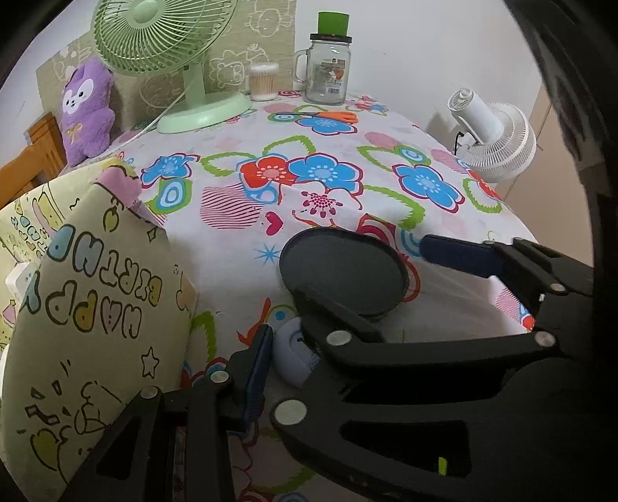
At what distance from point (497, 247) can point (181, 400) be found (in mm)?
161

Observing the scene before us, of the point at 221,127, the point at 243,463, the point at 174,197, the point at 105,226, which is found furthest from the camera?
the point at 221,127

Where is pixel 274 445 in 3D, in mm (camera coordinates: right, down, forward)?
(-17, 91, 85)

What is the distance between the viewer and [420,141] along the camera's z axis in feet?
1.012

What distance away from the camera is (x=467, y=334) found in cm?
12.4

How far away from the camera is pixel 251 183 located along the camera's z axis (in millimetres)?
205

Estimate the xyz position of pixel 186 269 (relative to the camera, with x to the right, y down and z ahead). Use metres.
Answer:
(-0.081, 0.011, 0.146)

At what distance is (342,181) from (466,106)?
1.684ft

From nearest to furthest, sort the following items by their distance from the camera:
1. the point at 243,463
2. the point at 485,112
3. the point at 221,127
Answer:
the point at 243,463
the point at 221,127
the point at 485,112

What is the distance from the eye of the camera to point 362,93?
0.477 metres

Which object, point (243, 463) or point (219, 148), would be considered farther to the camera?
point (219, 148)

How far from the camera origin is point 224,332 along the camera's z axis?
0.122m

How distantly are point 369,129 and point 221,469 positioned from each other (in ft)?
1.213

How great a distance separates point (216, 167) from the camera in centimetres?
22.5

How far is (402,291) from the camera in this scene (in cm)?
13.3

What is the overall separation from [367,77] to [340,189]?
1.579ft

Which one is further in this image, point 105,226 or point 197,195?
point 197,195

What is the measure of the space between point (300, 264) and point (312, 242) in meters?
0.018

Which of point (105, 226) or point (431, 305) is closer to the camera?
point (105, 226)

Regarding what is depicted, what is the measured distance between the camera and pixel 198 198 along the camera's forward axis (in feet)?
0.628

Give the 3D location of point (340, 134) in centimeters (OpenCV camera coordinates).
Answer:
(4.0, -15.3, 28.8)

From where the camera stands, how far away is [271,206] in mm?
186

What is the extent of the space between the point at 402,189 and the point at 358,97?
0.361 m
